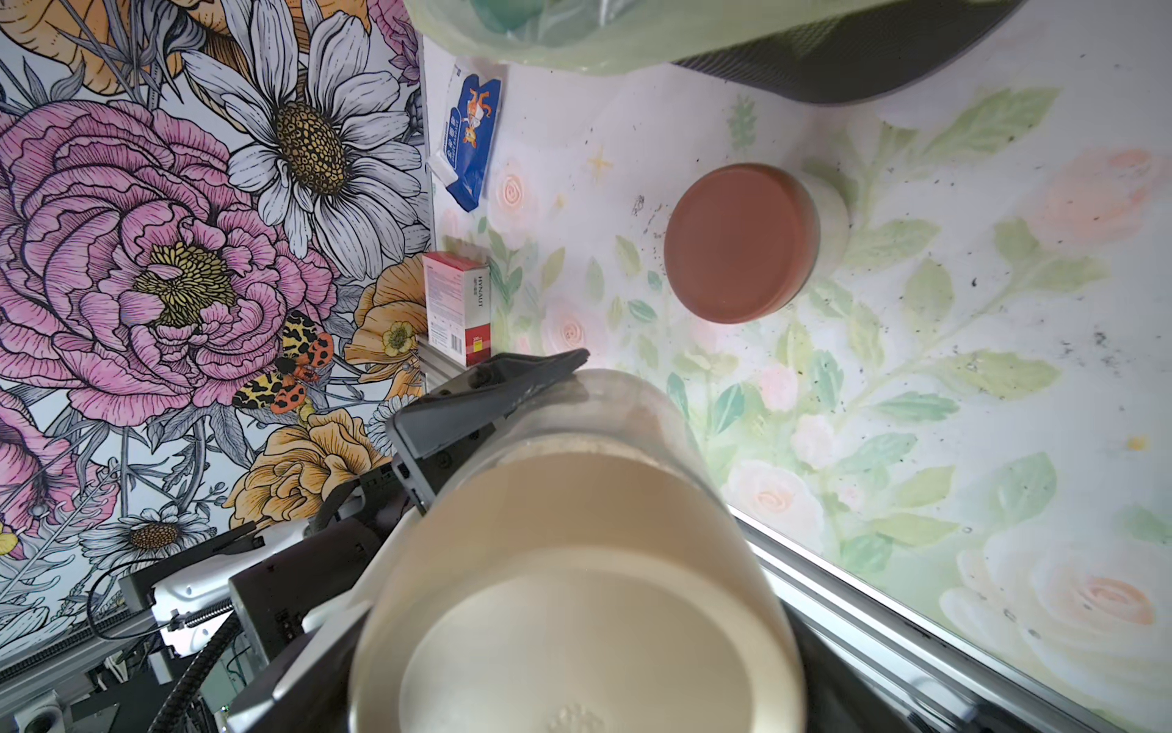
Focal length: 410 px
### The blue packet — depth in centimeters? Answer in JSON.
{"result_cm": 43.9}

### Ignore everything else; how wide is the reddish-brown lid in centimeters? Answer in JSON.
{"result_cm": 8.2}

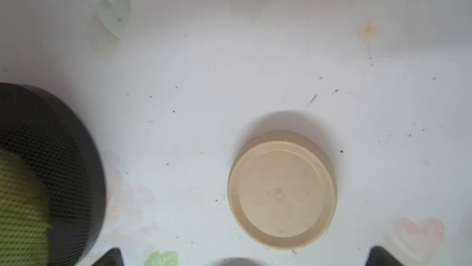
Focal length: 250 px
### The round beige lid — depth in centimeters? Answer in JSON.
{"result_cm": 18.9}

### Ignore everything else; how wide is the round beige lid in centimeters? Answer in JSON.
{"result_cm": 8.1}

